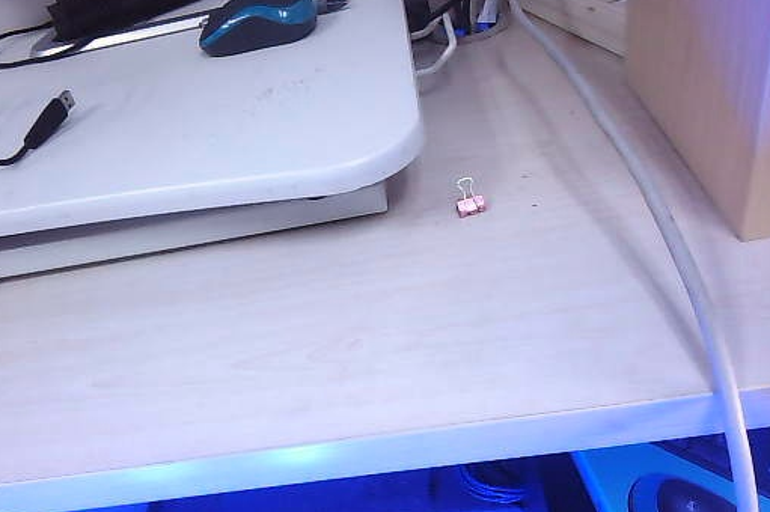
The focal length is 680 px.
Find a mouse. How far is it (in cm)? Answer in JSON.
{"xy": [271, 15], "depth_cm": 52.8}
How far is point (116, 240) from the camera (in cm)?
42.4
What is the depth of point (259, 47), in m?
0.543
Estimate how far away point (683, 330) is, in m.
0.296
